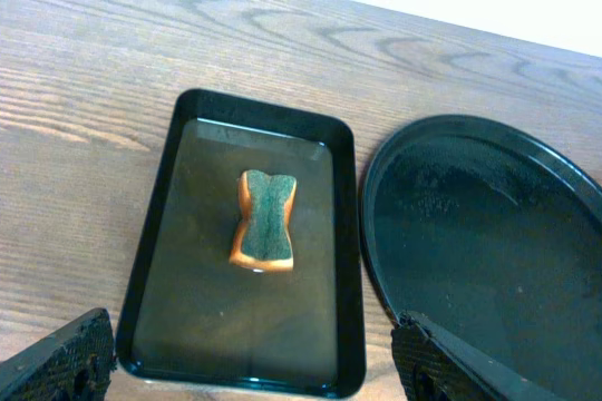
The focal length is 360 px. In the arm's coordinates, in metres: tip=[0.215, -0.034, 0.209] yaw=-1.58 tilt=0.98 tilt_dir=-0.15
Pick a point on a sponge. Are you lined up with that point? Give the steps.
Sponge: pixel (268, 218)
Spot straight below the gripper: (192, 377)
Gap right in the picture ≈ 0.054 m
Gap up in the picture ≈ 0.130 m
Picture right, in the arm's axes = (cos(yaw), sin(yaw)) = (cos(-1.58), sin(-1.58)) = (-0.009, -1.000)
Picture up, in the arm's axes = (-sin(yaw), cos(yaw)) = (1.000, -0.009)
Move = gap right * picture right + gap up * picture up = 0.054 * (-0.009, -1.000) + 0.130 * (1.000, -0.009) = (0.130, -0.055) m
Goal = tip + move = (0.215, -0.034) + (0.130, -0.055) = (0.345, -0.089) m
Distance to move = sqrt(0.130^2 + (-0.055)^2) = 0.141 m
Lined up (within 0.02 m)? 0.141 >= 0.02, so no
